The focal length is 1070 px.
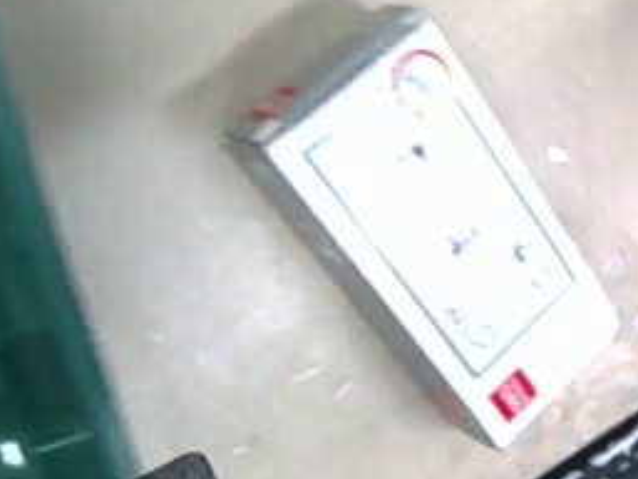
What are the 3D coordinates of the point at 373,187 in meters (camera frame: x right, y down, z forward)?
(0.014, -0.013, 0.268)

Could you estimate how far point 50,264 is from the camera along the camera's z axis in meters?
0.20

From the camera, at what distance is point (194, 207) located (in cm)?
28.9

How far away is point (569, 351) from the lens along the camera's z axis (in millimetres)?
298

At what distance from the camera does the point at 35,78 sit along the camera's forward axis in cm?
27.1

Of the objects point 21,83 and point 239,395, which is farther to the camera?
point 239,395

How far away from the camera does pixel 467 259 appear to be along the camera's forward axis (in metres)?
0.28

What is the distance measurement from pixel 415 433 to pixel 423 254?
0.239ft

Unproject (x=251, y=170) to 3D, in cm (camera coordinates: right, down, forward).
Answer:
(-1.5, -1.7, 28.4)

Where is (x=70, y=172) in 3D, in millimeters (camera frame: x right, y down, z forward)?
(-56, -15, 277)

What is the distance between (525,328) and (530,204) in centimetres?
3.4

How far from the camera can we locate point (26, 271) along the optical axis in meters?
0.20

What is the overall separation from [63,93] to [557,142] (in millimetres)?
140

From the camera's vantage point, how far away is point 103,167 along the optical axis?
279mm

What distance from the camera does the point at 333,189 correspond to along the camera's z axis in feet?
0.87

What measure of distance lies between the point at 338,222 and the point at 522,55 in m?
0.09

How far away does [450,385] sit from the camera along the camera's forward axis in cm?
28.7

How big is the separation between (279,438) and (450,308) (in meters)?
0.06
